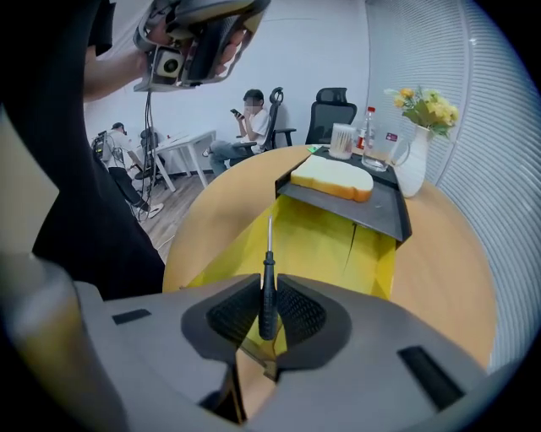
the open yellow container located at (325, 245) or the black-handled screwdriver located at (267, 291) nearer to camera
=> That would be the black-handled screwdriver.
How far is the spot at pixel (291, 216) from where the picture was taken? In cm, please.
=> It's about 23.6 cm away.
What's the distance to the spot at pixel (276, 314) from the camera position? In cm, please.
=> Estimated at 9.7 cm.
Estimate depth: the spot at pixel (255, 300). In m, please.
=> The camera is 0.095 m from the spot at pixel (255, 300).
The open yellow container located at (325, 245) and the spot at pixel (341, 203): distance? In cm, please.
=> It comes to 6.9 cm.
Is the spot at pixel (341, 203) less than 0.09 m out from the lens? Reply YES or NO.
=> NO
